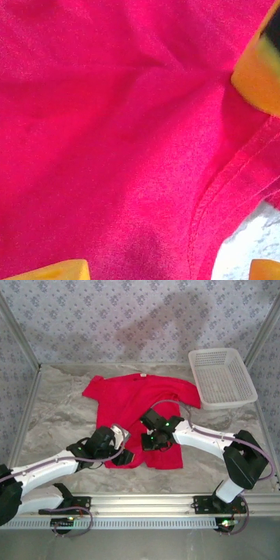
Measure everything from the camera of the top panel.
Query: What distance along the pointing axis separates the jaws from the stitched hem at x=212, y=200?
Result: 54 millimetres
Query: lateral offset of the stitched hem at x=212, y=200 from the gripper fingers?
Result: 20 millimetres right
